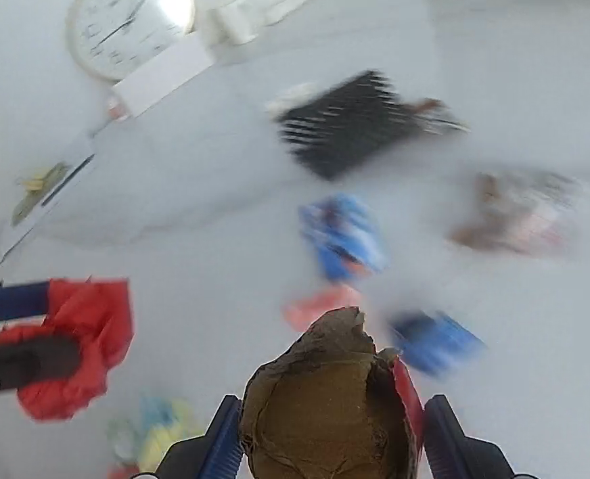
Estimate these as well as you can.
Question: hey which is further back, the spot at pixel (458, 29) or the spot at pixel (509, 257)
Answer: the spot at pixel (458, 29)

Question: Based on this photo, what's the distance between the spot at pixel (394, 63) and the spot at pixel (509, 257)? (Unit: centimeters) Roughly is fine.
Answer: 35 cm

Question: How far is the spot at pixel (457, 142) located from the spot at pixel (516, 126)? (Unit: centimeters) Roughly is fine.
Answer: 7 cm

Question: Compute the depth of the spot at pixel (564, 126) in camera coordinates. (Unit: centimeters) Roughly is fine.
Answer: 35 cm

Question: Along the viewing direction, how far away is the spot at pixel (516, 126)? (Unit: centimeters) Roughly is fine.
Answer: 37 cm

